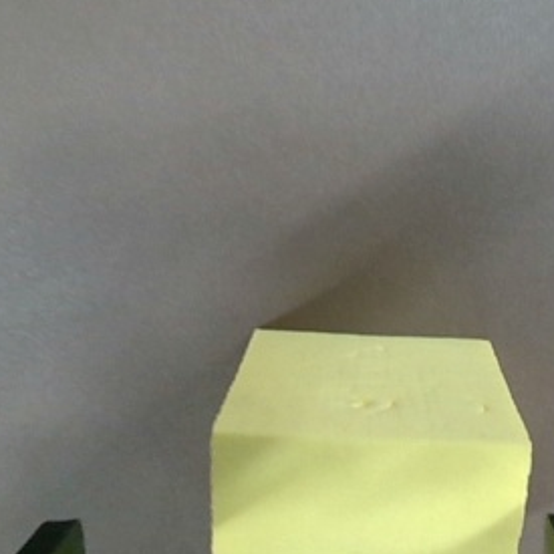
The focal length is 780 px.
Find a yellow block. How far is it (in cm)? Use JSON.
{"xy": [373, 456], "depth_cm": 14.9}
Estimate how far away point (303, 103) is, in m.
0.192
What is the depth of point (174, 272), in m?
0.202
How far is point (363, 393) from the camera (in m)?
0.170
